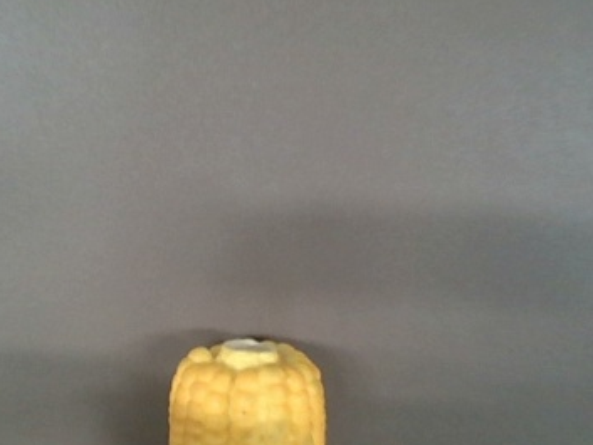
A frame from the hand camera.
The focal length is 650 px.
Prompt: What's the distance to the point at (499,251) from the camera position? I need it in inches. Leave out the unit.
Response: 9.4

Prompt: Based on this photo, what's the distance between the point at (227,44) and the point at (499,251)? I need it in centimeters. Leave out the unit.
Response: 12.1

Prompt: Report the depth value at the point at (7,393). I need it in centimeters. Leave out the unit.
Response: 22.7

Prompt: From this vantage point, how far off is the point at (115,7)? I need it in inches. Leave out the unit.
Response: 8.5

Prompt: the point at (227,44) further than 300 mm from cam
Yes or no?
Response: no

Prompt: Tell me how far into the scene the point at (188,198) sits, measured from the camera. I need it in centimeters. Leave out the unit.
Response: 22.6

